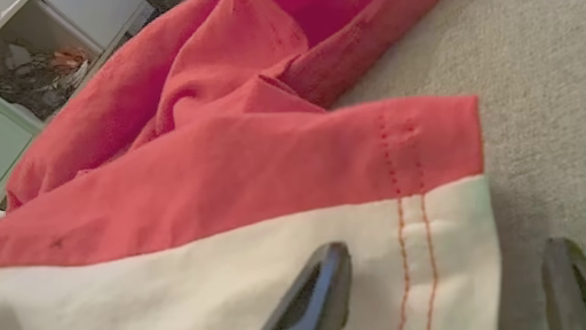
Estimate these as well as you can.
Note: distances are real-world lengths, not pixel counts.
The distance of the point at x=237, y=246 from the point at x=161, y=108 is about 0.116 m.
The picture puts the point at x=428, y=5 at a depth of 0.194 m.
The point at x=165, y=313 lies at a distance from the point at x=42, y=284 of about 0.035 m.
From the viewpoint of this photo, the point at x=247, y=62 is 0.208 m away.
Depth-wise, of the point at x=161, y=108 and the point at x=481, y=45, the nearer is the point at x=481, y=45.
